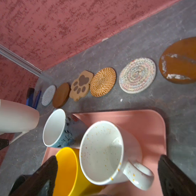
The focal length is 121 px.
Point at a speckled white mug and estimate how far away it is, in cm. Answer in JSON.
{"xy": [103, 152], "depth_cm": 26.2}
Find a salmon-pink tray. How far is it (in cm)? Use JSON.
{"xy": [141, 118], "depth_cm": 27.6}
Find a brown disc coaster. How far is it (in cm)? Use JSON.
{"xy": [62, 95], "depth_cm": 51.2}
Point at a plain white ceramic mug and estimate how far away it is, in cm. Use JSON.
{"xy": [13, 117], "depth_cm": 32.3}
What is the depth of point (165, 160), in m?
0.083
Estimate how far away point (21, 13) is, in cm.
50.0
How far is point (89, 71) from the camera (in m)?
0.484
